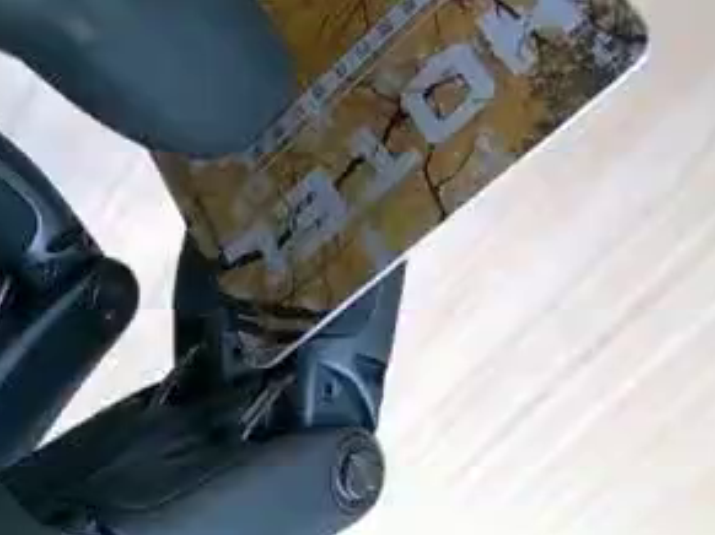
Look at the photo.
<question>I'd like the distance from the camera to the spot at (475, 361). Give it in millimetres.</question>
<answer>around 262 millimetres</answer>
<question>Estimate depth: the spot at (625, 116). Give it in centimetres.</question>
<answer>around 22.3 centimetres</answer>
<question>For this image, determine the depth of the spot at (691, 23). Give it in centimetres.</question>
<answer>around 21.2 centimetres</answer>
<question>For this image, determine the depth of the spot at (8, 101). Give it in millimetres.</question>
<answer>around 199 millimetres</answer>
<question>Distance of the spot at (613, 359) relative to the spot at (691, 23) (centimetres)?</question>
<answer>around 9.2 centimetres</answer>
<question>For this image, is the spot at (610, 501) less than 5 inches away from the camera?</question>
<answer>no</answer>
